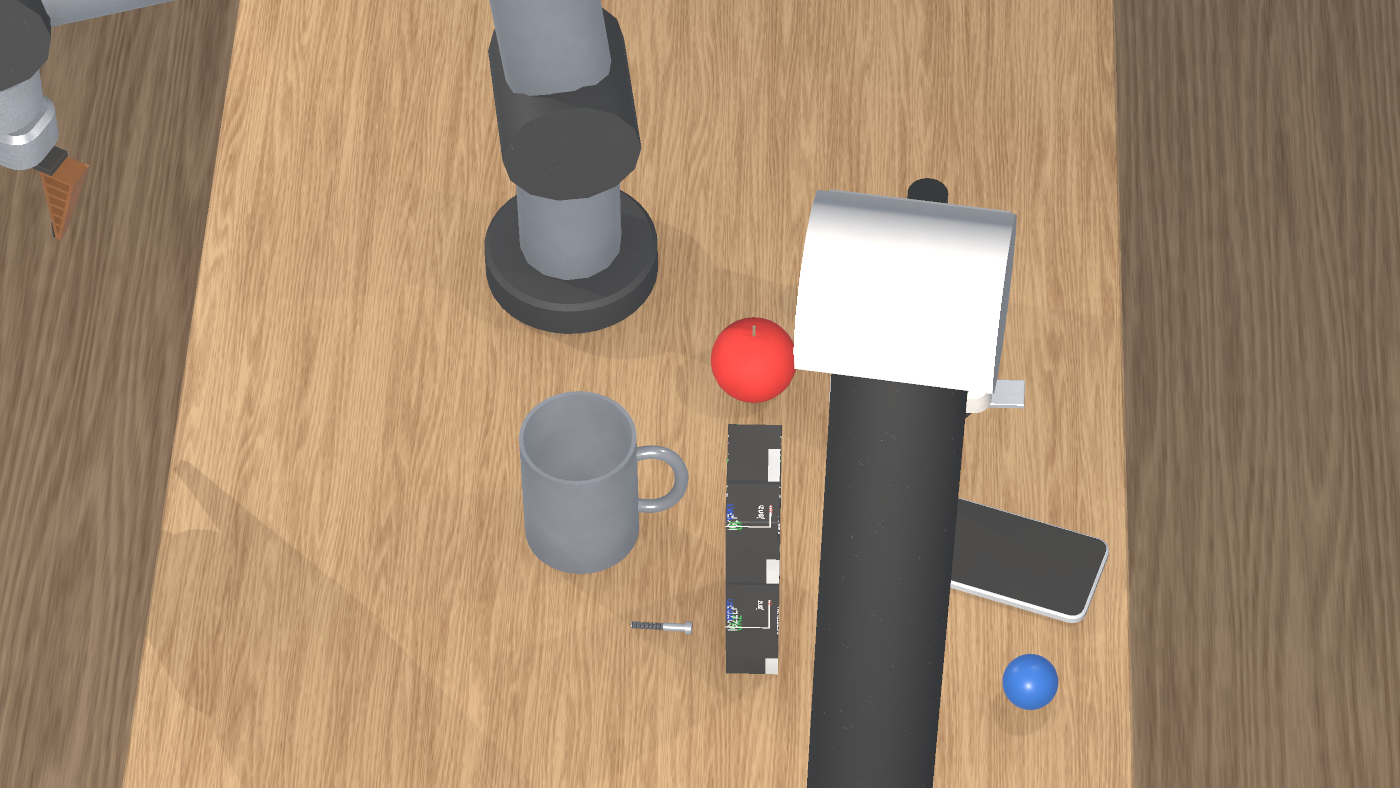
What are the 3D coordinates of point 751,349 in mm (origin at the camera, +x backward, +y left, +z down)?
(-3134, -38, -33)

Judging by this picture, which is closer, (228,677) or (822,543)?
(822,543)

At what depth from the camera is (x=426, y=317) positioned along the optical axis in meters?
3.229

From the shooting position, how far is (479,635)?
9.995 feet

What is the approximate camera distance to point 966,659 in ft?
9.943

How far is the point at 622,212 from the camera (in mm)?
3247

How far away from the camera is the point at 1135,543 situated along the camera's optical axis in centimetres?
387.4

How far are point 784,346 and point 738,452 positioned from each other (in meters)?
0.243

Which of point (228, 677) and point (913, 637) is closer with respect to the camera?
point (913, 637)

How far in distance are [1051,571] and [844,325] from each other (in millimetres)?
849

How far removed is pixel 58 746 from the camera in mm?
3744

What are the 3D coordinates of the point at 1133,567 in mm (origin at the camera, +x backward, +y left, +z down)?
(-3857, -396, 159)

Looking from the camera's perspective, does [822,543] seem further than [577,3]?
No

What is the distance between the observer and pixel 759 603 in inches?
116.31

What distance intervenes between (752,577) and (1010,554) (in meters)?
0.241

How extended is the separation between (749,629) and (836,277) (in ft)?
2.512

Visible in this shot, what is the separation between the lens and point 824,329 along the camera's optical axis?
225.8cm
